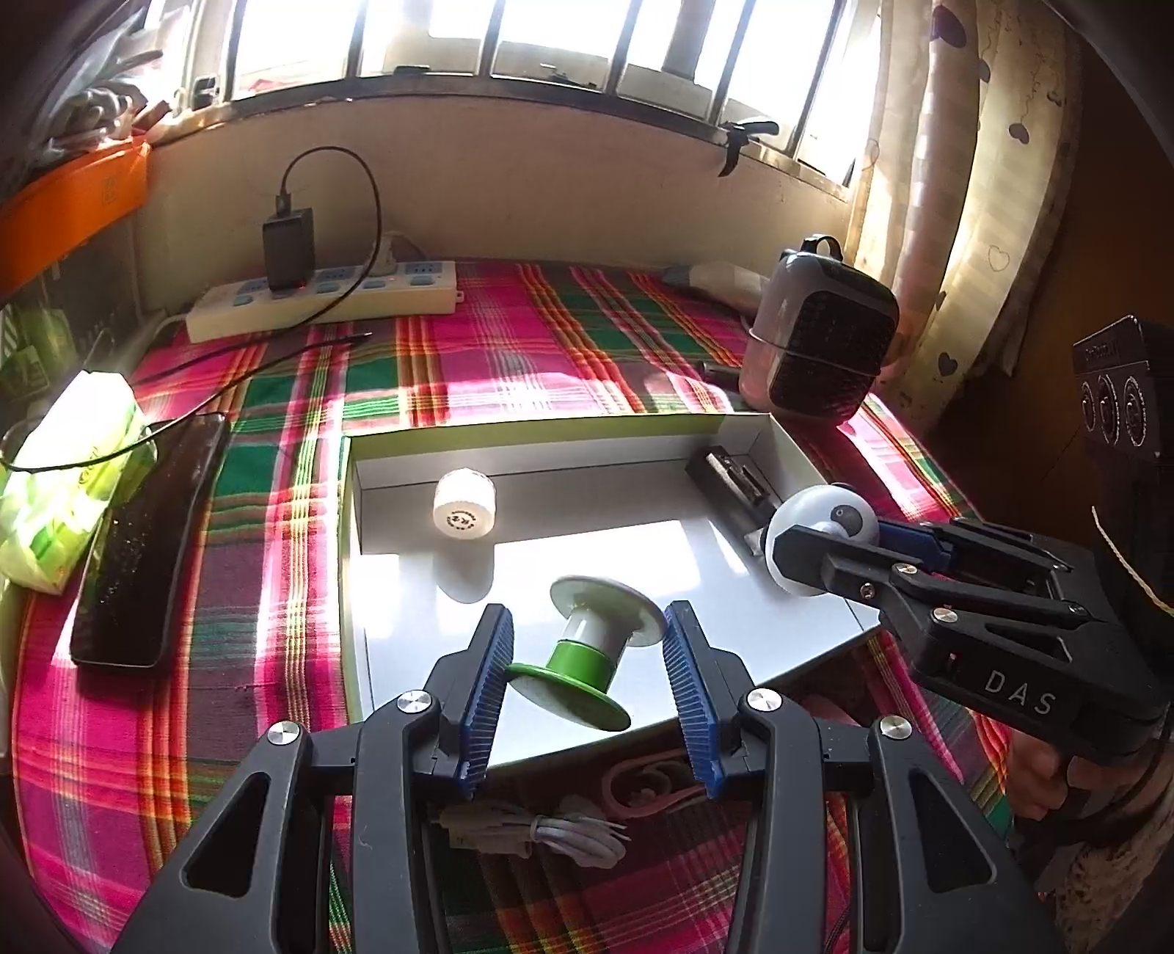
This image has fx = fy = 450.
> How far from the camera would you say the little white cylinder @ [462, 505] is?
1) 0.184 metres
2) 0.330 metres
1
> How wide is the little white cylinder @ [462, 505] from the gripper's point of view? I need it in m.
0.027 metres
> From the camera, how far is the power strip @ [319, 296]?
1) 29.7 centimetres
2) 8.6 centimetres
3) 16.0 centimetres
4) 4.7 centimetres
1
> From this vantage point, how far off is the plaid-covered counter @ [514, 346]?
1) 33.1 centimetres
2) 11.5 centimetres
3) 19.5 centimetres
1
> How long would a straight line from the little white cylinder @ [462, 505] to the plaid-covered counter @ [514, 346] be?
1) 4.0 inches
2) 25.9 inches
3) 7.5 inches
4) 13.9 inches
3
